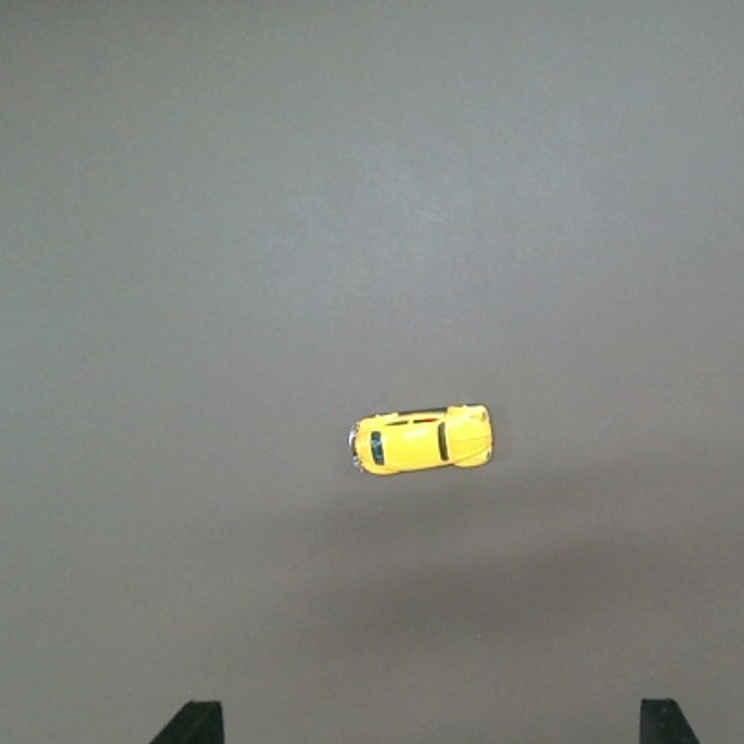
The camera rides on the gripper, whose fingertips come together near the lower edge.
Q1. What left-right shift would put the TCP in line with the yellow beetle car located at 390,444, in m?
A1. left: 0.056

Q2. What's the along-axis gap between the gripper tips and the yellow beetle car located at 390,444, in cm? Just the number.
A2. 36.6

